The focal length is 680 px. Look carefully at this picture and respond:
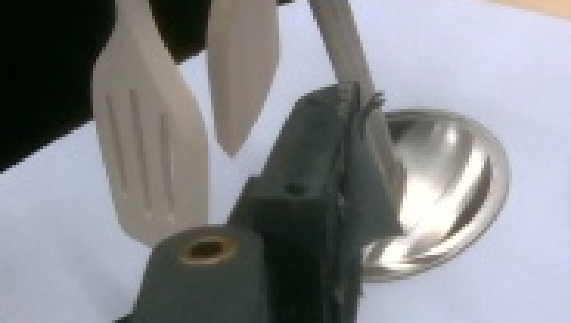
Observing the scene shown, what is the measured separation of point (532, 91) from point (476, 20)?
0.368 ft

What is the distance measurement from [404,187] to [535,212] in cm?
8.1

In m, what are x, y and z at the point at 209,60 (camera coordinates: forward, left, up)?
(0.357, 0.038, 0.052)

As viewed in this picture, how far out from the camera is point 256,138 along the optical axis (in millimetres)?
506

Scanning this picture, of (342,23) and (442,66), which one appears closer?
(342,23)

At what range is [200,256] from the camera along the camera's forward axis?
75mm

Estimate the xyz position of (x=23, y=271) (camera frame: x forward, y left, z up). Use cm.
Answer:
(47.4, 16.2, -6.8)

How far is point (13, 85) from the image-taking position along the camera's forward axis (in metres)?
1.055

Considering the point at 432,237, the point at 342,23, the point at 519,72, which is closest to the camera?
the point at 342,23

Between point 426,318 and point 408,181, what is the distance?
0.315ft

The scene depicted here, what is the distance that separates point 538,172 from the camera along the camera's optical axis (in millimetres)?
392

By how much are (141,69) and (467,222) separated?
202 mm

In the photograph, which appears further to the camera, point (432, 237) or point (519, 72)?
point (519, 72)

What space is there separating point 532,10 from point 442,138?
0.198 metres

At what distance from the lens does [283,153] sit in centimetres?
8.6

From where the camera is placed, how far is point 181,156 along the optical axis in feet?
0.926

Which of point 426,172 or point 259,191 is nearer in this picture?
point 259,191

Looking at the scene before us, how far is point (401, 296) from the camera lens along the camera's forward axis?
362mm

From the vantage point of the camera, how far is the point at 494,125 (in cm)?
43.5

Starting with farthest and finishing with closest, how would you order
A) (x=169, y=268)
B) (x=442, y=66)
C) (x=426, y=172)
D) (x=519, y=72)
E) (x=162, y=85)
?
(x=442, y=66) → (x=519, y=72) → (x=426, y=172) → (x=162, y=85) → (x=169, y=268)

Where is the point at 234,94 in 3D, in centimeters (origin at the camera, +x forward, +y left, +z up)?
(36.6, 2.6, 3.6)

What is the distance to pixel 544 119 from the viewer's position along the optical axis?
42.3 centimetres

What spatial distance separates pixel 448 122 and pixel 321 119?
0.363m
